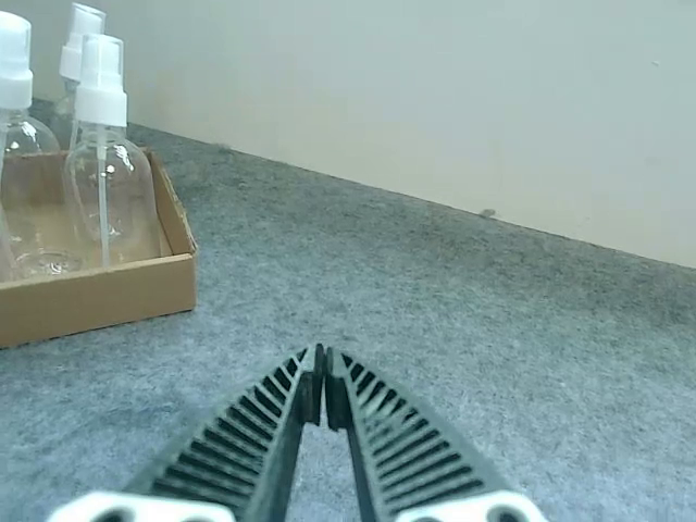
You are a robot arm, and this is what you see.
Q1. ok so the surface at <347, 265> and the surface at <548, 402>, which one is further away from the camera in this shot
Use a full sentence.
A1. Looking at the surface at <347, 265> and the surface at <548, 402>, the one further back is the surface at <347, 265>.

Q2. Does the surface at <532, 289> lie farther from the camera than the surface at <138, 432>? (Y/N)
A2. Y

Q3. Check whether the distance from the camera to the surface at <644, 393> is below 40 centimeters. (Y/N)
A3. Y

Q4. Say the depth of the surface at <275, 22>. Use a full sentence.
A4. Along the camera's viewing axis, the surface at <275, 22> is 42.3 centimeters out.

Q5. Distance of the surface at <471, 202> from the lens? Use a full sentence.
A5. The range from the camera to the surface at <471, 202> is 45.4 centimeters.

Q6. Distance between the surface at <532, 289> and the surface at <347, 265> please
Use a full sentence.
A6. Measured in 3D, the distance from the surface at <532, 289> to the surface at <347, 265> is 14.0 centimeters.

